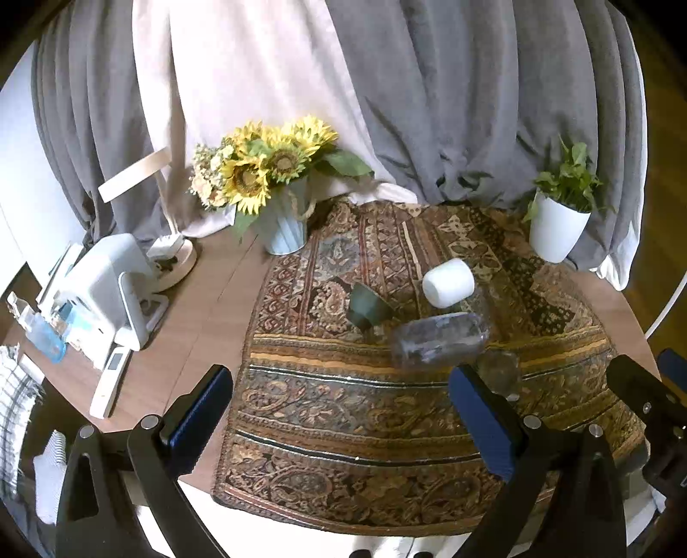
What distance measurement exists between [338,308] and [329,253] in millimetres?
156

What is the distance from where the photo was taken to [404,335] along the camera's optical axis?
0.30 meters

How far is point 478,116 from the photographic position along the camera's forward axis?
0.38m

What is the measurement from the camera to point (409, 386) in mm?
320

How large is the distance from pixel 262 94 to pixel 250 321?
46.0 centimetres

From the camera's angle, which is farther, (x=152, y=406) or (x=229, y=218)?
(x=229, y=218)

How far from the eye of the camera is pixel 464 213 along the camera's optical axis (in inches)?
23.54

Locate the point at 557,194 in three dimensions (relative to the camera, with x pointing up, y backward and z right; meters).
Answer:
(0.192, -0.365, 0.434)

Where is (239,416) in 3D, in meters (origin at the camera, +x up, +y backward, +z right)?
(-0.166, -0.304, -0.133)

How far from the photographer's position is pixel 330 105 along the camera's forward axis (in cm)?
43.0

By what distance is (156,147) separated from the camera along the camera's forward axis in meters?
0.48

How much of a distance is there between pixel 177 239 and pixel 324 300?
1.392 feet

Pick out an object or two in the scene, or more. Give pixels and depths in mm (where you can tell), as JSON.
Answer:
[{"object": "patterned rug", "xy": [343, 407], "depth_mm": 308}, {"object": "remote", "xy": [109, 381]}, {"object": "large clear tumbler", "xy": [440, 339]}, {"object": "dark green cup", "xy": [368, 305], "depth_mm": 360}, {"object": "sunflower vase", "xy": [284, 227], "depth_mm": 497}, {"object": "small clear glass", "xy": [501, 371]}]

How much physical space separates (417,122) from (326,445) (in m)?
0.56

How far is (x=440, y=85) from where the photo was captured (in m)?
0.36

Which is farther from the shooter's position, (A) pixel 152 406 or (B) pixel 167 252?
(B) pixel 167 252

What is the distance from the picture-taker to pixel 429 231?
566mm

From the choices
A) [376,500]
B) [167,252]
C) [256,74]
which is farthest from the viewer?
[167,252]
